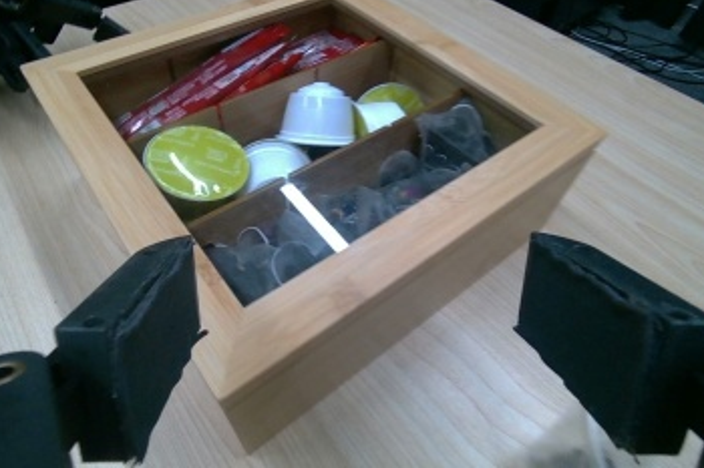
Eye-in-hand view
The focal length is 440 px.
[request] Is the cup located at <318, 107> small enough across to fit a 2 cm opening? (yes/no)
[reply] No
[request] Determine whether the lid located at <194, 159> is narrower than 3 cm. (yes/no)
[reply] No
